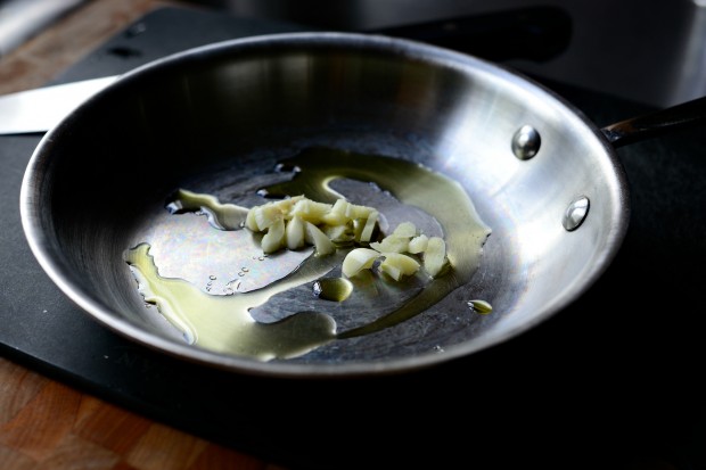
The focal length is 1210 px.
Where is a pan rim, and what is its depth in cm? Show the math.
Pixel: (297, 369)
Endpoints: (24, 228), (625, 191)
Apparent size = sqrt((625 - 24)^2 + (228 - 191)^2) = 602 px
True size: about 21.5 cm
Distance = focal length * true size / apparent size = 1210 * 21.5 / 602 = 43.2 cm
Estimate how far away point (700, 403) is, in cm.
44.1
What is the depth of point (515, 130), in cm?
55.0
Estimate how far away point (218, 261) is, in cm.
50.6
